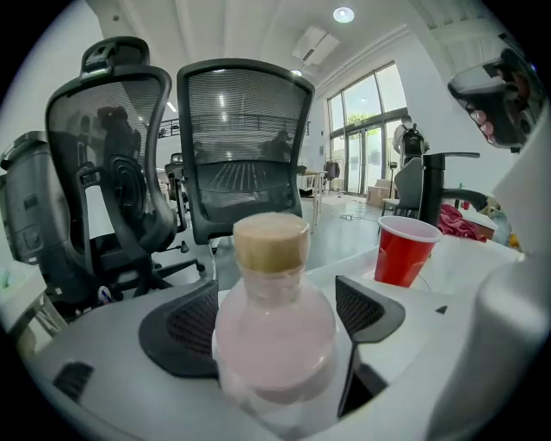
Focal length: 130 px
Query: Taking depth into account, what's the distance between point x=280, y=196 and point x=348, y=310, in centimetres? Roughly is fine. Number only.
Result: 49
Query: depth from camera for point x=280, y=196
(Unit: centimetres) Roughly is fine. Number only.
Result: 53
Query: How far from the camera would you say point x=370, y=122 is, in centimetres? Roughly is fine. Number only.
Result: 298
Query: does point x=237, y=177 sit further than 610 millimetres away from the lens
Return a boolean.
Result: false
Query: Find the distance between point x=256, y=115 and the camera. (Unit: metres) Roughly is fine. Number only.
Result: 0.37
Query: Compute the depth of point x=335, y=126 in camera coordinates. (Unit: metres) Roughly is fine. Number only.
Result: 4.30
